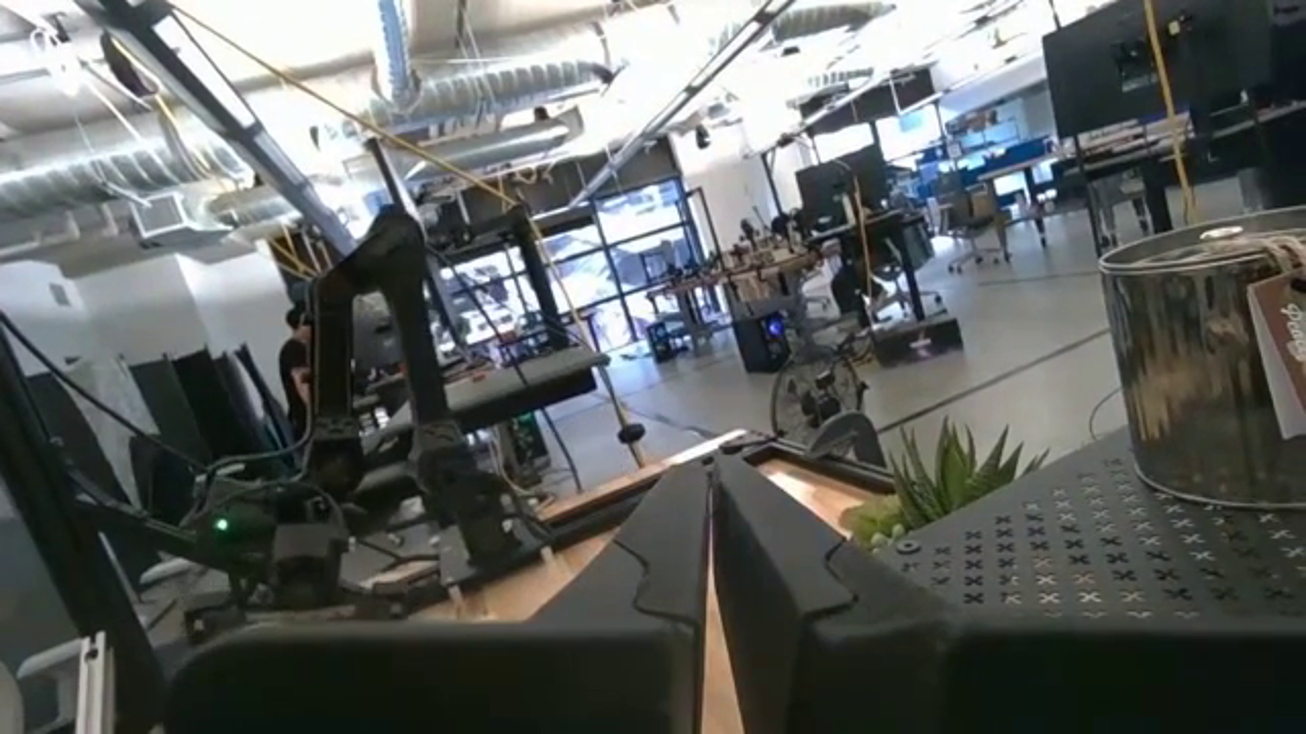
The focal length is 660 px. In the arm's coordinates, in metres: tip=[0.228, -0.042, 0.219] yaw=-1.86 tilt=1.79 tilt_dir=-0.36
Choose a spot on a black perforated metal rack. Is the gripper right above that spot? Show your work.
Black perforated metal rack: pixel (1076, 543)
Going straight down, the gripper lands: below the picture
Offset right in the picture ≈ 0.124 m
Offset up in the picture ≈ 0.126 m
Picture right, in the arm's axes = (cos(yaw), sin(yaw)) = (cos(-1.86), sin(-1.86)) = (-0.285, -0.958)
Picture up, in the arm's axes = (-sin(yaw), cos(yaw)) = (0.958, -0.285)
Move = offset right * picture right + offset up * picture up = 0.124 * (-0.285, -0.958) + 0.126 * (0.958, -0.285) = (0.085, -0.155) m
New position = tip + move = (0.228, -0.042) + (0.085, -0.155) = (0.313, -0.197) m
Length of the move = sqrt(0.085^2 + (-0.155)^2) = 0.177 m
Lined up (within 0.02 m)? 0.177 >= 0.02, so no
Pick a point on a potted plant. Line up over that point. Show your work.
Potted plant: pixel (941, 488)
Going straight down, the gripper lands: below the picture
Offset right in the picture ≈ 0.136 m
Offset up in the picture ≈ 0.279 m
Picture right, in the arm's axes = (cos(yaw), sin(yaw)) = (cos(-1.86), sin(-1.86)) = (-0.285, -0.958)
Picture up, in the arm's axes = (-sin(yaw), cos(yaw)) = (0.958, -0.285)
Move = offset right * picture right + offset up * picture up = 0.136 * (-0.285, -0.958) + 0.279 * (0.958, -0.285) = (0.229, -0.210) m
New position = tip + move = (0.228, -0.042) + (0.229, -0.210) = (0.457, -0.252) m
Length of the move = sqrt(0.229^2 + (-0.210)^2) = 0.311 m
Lined up before moving (within 0.02 m)? 0.311 >= 0.02, so no
